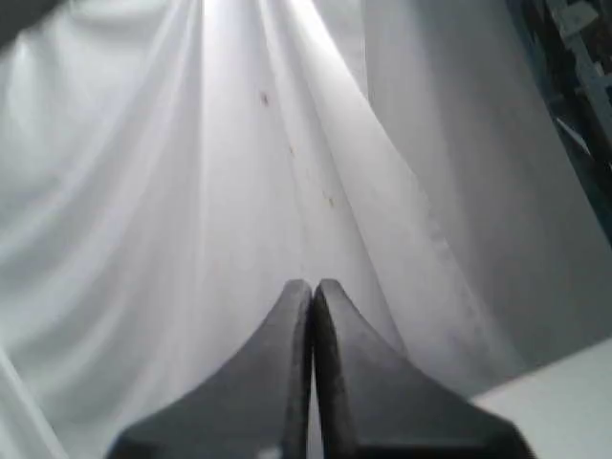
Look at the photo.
How far apart are the table seen at x=564, y=403 and the spot at x=212, y=352 in real space, point to point? A rough figure will do. Answer: 0.62 metres
Is the separation between the table seen at x=564, y=403 and the camera under 0.25 metres? Return a boolean. Answer: false
From the camera's point of view, is the spot at x=124, y=103 or the spot at x=555, y=431 farther away? Answer: the spot at x=124, y=103
